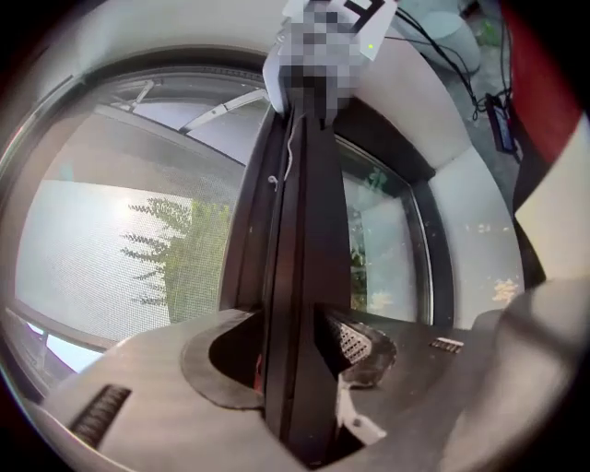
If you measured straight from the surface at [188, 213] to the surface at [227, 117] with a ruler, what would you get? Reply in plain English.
roughly 32.8 cm

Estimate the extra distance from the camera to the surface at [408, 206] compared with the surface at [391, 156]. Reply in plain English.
About 13.1 cm further away.

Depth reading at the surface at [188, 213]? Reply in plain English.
Maybe 37.2 cm.

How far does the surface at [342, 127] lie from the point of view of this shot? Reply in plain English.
Roughly 36.9 cm from the viewpoint.

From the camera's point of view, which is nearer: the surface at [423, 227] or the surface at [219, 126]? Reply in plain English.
That's the surface at [219, 126].

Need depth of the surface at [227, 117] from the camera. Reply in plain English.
The camera is 33.5 cm from the surface at [227, 117].

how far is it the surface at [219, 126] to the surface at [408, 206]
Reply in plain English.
~87.4 cm

